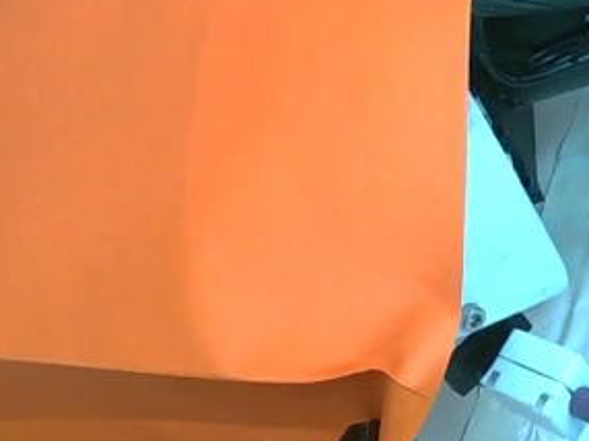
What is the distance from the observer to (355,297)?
0.128 metres

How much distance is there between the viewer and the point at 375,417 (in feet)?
0.444

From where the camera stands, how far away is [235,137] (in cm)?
15.3

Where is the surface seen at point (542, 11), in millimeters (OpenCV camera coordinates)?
(58, -49, 186)

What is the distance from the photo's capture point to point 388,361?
120mm

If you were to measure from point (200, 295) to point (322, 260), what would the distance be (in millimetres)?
23

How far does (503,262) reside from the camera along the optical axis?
154 mm

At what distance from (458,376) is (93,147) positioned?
9.1cm

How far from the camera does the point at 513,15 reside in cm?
19.0

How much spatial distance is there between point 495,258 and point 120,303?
0.072 meters

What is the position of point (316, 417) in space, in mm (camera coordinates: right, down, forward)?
(4, 36, 146)

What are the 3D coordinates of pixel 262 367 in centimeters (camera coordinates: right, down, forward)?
(-0.5, 2.4, 12.9)

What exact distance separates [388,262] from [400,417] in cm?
2.5

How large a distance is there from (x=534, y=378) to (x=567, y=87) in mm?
82

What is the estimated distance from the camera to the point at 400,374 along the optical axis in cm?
11.7

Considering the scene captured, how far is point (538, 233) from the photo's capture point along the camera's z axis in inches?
6.11

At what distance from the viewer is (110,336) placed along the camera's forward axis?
0.513 feet
